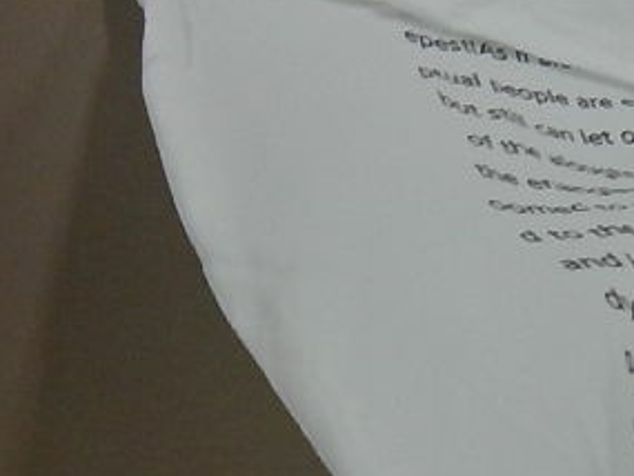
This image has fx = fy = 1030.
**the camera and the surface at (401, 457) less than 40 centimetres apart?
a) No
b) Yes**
b

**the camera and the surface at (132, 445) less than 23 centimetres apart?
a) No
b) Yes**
a

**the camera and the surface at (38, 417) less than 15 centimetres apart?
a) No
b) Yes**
a

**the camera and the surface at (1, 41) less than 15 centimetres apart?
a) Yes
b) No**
b

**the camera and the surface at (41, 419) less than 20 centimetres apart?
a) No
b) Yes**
a

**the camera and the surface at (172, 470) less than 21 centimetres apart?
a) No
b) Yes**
a

